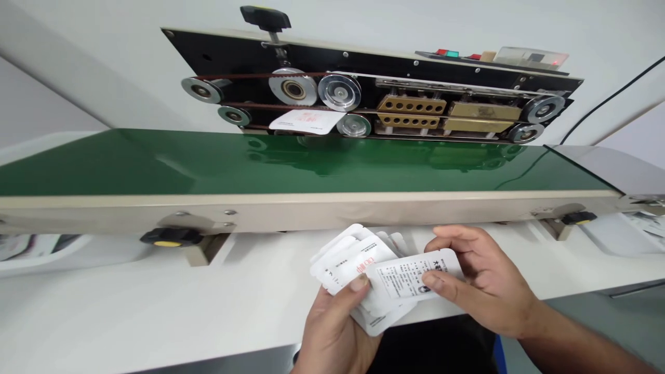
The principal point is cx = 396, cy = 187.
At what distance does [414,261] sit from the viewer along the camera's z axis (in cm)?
15.8

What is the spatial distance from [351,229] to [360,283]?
6.8 cm

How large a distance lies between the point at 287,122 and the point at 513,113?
30.9 centimetres

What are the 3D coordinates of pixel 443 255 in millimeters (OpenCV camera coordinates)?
(45, 86, 158)

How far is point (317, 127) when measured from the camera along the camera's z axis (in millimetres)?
179

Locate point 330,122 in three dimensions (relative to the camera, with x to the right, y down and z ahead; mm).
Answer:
(-76, -98, 190)

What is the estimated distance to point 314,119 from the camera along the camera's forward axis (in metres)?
0.190

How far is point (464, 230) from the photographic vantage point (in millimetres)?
153

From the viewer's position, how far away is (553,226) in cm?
30.6

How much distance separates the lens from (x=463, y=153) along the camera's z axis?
32.4 centimetres

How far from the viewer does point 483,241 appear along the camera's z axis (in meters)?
0.148

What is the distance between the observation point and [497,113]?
245mm

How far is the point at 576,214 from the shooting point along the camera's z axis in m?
0.243

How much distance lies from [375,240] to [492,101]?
0.317 m

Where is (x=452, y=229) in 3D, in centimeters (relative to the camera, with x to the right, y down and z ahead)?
(5.2, 5.2, 15.5)
